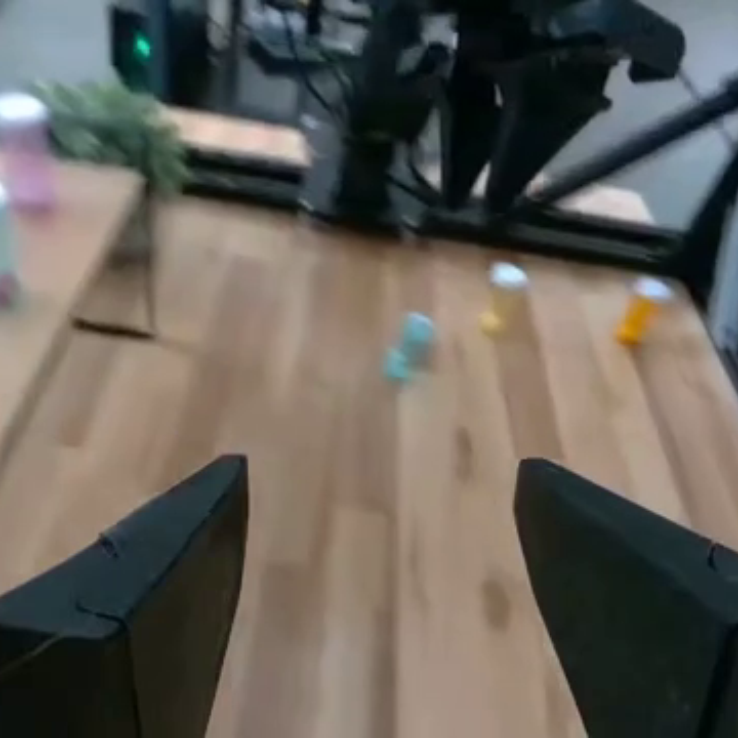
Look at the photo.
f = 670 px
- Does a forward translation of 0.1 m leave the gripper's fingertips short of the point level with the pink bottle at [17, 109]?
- Yes.
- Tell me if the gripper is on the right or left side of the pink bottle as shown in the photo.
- Right.
